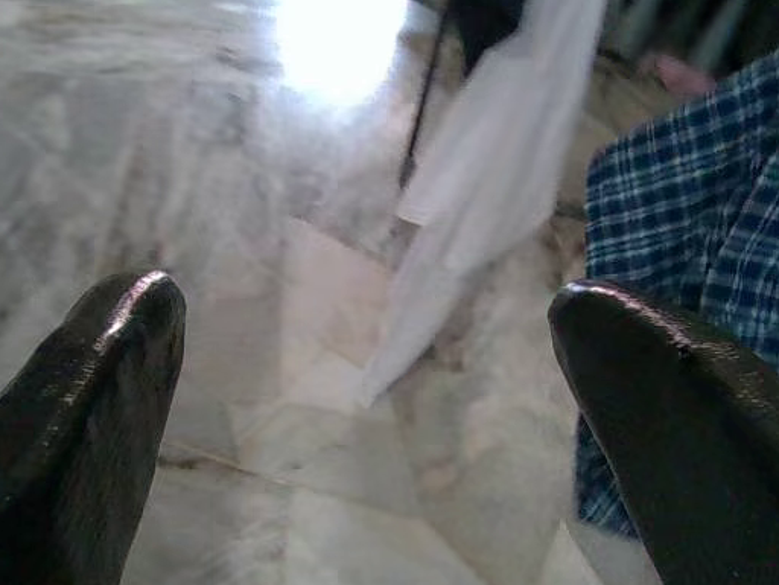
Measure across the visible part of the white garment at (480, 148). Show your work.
Actual span ≈ 12.5 cm
Edges: (440, 124), (554, 194)
Span in pixels = √((554 - 440)² + (194 - 124)²) = 134 px
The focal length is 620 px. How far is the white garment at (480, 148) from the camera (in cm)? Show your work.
Depth = focal length · actual span / span in pixels = 620 · 12.5 / 134 = 57.8 cm
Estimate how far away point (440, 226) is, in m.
0.620
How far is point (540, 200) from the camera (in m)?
0.577
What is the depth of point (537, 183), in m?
0.564
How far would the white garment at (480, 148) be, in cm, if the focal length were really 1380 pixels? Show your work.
Depth = focal length · actual span / span in pixels = 1380 · 12.5 / 134 = 128.7 cm
